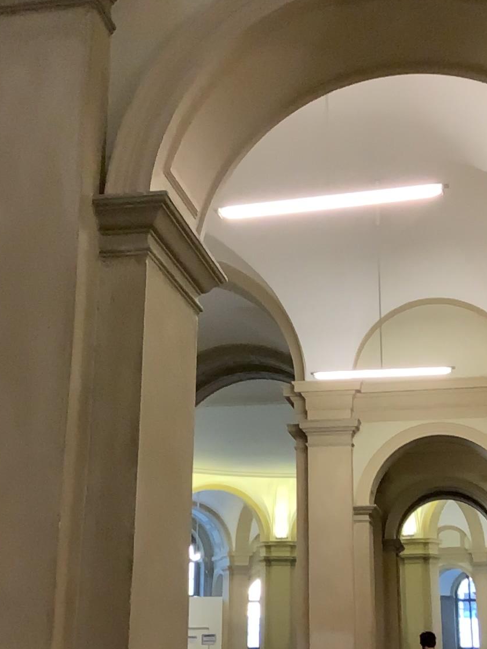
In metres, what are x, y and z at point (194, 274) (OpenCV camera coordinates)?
(-0.19, -0.20, 3.69)

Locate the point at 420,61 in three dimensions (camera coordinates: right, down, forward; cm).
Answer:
(75, -111, 392)

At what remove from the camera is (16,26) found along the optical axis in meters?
3.51

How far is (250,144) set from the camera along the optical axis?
4083 mm

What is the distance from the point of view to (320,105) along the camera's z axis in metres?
4.19

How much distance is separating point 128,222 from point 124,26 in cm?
85

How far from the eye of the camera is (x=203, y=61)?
3533 mm

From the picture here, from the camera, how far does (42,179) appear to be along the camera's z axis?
3.28m

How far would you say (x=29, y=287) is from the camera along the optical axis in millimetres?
3155

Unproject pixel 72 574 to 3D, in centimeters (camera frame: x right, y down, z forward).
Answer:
(-52, 77, 285)

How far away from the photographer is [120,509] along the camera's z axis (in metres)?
3.02

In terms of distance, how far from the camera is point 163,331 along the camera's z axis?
3.36m

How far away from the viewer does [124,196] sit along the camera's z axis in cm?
334
